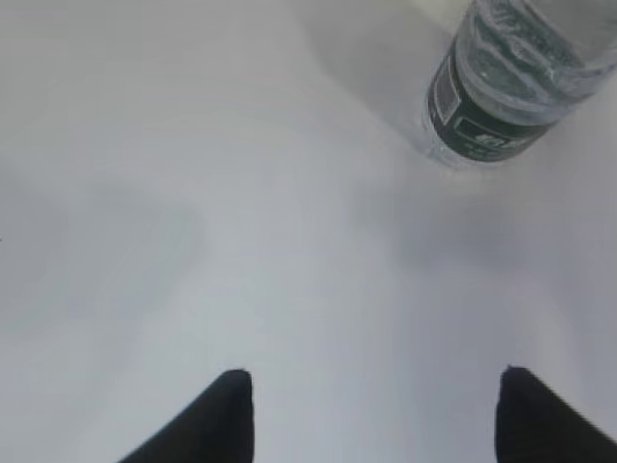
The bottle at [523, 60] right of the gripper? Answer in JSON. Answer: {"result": true}
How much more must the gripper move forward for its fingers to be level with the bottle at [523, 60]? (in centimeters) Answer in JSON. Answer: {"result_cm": 10.0}
